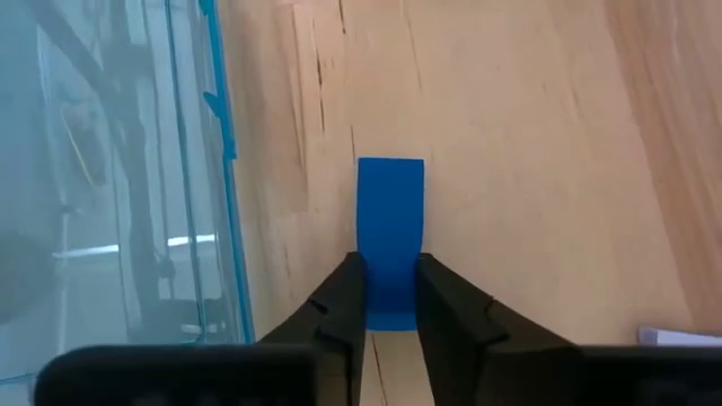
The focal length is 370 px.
* **the small blue eraser at (390, 220) depth value:** 93 mm
* **Euclidean the small blue eraser at (390, 220)–pixel (291, 270):** 27 mm
* **direct distance pixel (667, 97)–pixel (271, 230):** 116 mm
* **pixel (563, 19) range from camera:** 104 mm
* **est. distance pixel (694, 156) to pixel (257, 100):** 122 mm
